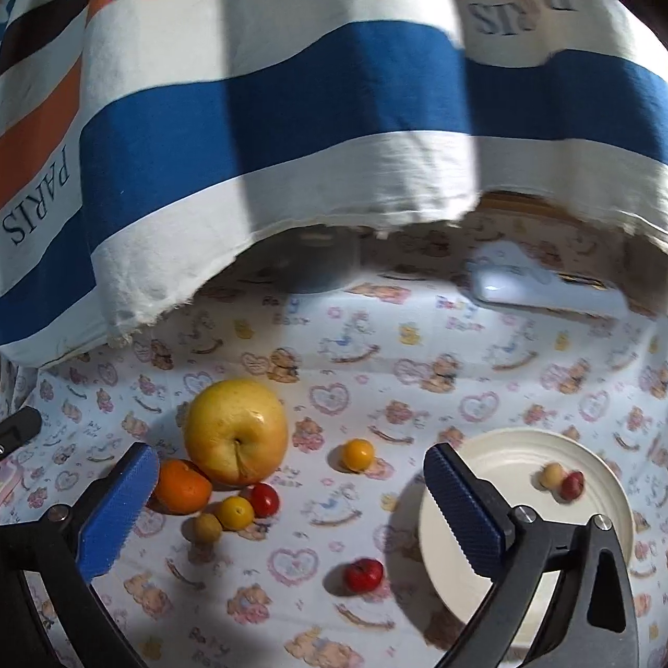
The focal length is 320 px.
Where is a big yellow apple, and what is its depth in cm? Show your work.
Position in the image: (236, 431)
Opposite edges: (228, 380), (242, 486)
Size in the image = sqrt((242 - 228)^2 + (486 - 380)^2) = 107 px
Real size ≈ 8.6 cm
Distance = focal length * real size / size in the image = 320 * 8.6 / 107 = 25.7 cm
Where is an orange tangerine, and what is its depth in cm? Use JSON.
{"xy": [182, 486], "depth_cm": 22.6}
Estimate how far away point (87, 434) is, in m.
0.340
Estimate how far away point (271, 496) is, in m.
0.231
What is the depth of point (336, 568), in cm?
18.6
